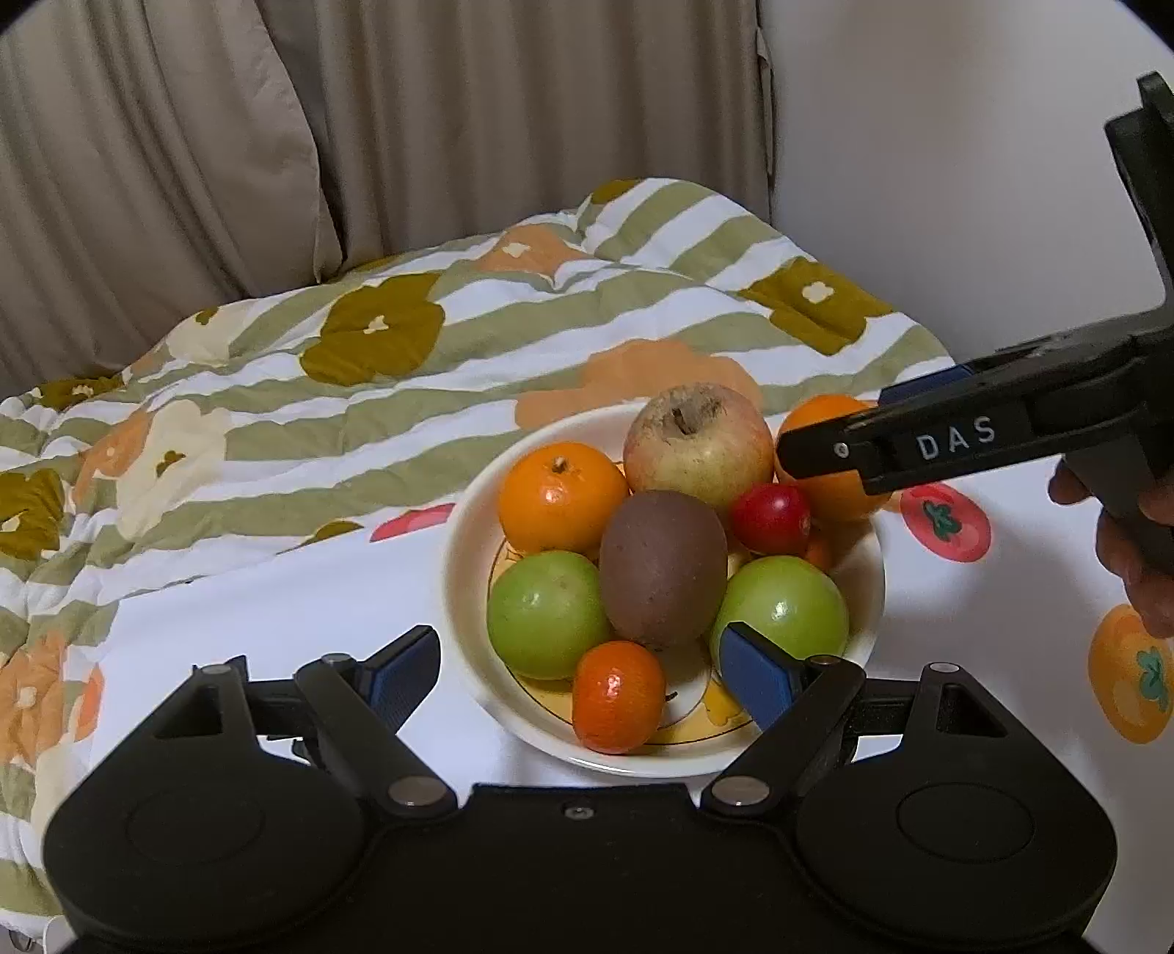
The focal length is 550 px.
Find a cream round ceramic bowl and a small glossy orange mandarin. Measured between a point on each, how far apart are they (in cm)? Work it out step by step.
Cream round ceramic bowl: at (469, 588), depth ≈ 24.5 cm
Small glossy orange mandarin: at (619, 696), depth ≈ 17.0 cm
Gap in the image plane ≈ 6.8 cm
Depth gap = 24.5 − 17.0 = 7.5 cm
Distance = √(gap in the image plane² + depth gap²) = √(6.8² + 7.5²) = 10.1 cm
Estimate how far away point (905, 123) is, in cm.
66.2
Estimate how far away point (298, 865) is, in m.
0.04
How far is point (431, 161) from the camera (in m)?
0.97
